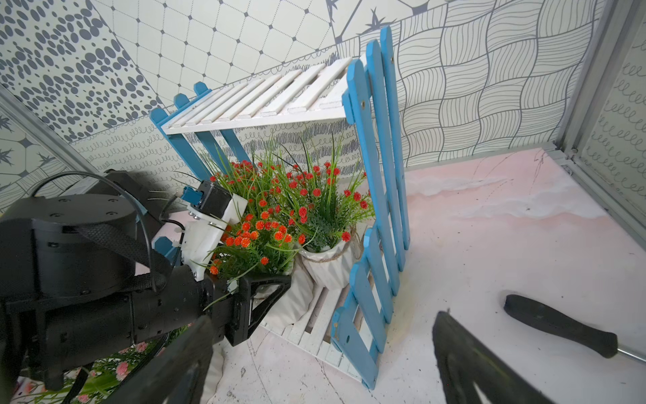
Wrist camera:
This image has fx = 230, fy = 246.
The black-handled screwdriver near (x=559, y=329) to point (x=309, y=214), how far (centimeters)?
Answer:
29.5 centimeters
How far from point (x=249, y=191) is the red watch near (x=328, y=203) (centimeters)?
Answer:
No red watch in view
Range to point (x=118, y=276) (centimeters)?
Answer:
16.9 centimeters
Is point (x=383, y=248) further away from the camera than point (x=53, y=204)?
Answer:
Yes
